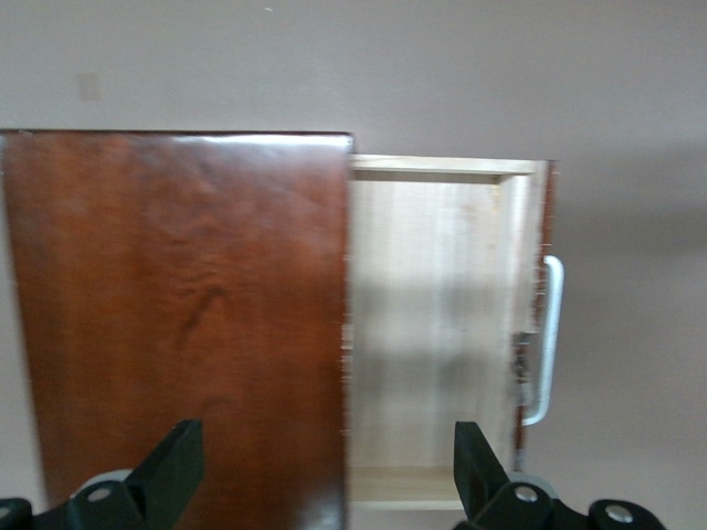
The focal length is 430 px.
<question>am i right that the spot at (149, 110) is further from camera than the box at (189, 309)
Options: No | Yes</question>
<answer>Yes</answer>
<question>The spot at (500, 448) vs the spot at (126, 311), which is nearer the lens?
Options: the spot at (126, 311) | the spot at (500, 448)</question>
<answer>the spot at (126, 311)</answer>
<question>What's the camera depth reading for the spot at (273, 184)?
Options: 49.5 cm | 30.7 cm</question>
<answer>30.7 cm</answer>
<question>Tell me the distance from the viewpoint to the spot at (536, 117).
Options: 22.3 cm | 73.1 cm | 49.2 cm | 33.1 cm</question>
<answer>49.2 cm</answer>
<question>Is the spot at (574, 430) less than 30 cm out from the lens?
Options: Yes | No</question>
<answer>No</answer>
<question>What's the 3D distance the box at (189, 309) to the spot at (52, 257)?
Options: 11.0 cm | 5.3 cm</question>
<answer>11.0 cm</answer>
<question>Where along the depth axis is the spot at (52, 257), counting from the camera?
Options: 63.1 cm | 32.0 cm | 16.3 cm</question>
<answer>32.0 cm</answer>
